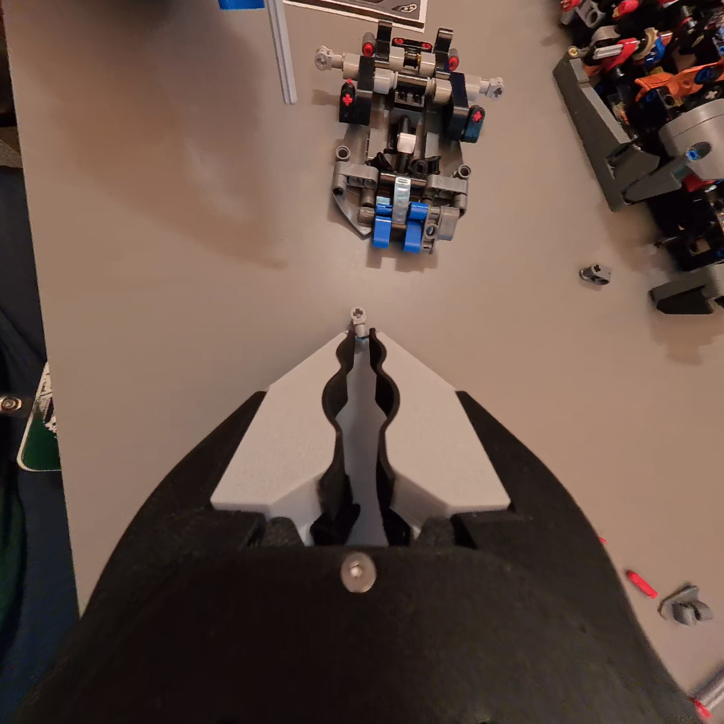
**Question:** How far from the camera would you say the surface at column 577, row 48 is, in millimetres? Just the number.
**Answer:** 184

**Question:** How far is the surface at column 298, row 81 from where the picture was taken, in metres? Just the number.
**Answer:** 0.176

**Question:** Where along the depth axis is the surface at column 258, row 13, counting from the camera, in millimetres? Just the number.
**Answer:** 179

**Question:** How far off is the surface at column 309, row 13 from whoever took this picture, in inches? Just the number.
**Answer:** 7.2

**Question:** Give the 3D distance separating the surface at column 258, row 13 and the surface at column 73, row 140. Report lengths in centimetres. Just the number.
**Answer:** 12.8

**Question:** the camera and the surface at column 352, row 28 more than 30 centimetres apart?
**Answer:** No

